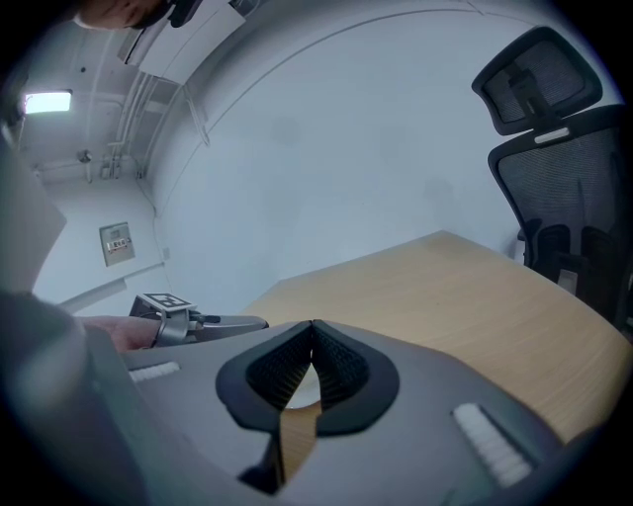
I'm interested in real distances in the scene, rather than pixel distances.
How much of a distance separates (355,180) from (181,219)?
1819 millimetres

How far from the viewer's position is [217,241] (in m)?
1.141

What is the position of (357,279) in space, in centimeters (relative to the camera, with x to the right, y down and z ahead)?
(15.2, 10.4, 52.3)

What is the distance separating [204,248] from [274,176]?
40.40 inches

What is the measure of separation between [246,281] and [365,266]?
36.40 inches

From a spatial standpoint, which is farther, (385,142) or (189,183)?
(189,183)

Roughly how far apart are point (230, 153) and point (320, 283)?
107.8 centimetres

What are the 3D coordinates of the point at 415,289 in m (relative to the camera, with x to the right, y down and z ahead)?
(0.244, 0.094, 0.318)

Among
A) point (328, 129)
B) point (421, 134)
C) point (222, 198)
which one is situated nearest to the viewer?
point (421, 134)

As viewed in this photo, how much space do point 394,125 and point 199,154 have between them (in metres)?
1.519

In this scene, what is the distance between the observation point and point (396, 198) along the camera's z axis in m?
0.619

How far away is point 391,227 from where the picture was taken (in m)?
0.660

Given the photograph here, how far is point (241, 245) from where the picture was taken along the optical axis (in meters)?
1.035

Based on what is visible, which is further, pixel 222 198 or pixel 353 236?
pixel 222 198

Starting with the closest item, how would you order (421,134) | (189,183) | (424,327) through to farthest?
(424,327) → (421,134) → (189,183)

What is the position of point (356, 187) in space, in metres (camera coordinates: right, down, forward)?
(0.197, -0.303, 0.671)

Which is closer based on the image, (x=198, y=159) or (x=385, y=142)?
(x=385, y=142)

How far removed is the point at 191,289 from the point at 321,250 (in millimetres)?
1916

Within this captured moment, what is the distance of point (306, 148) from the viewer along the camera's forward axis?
27.72 inches

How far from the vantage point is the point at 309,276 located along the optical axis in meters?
0.814

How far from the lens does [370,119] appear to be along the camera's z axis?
1.823ft

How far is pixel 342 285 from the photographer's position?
0.532 meters

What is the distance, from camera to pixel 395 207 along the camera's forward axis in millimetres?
630
